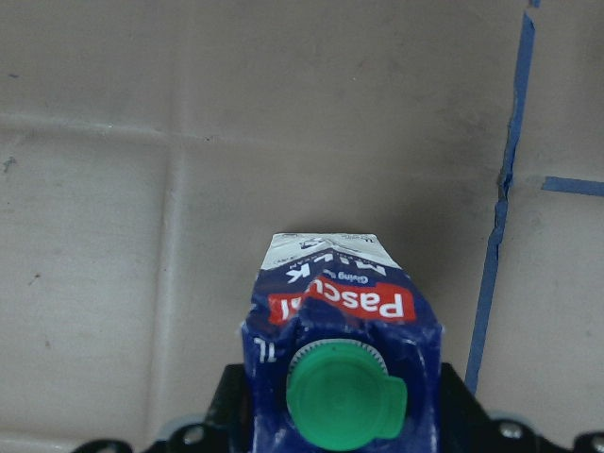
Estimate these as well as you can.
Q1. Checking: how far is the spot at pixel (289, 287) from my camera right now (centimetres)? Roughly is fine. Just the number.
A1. 17

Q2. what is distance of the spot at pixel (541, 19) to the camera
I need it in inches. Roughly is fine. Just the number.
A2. 12

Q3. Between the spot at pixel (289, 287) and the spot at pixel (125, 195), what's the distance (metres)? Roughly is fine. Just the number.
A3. 0.20

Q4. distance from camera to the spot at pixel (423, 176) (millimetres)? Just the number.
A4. 316

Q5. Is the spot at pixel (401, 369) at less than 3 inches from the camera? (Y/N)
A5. N

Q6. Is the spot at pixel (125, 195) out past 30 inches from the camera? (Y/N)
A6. N

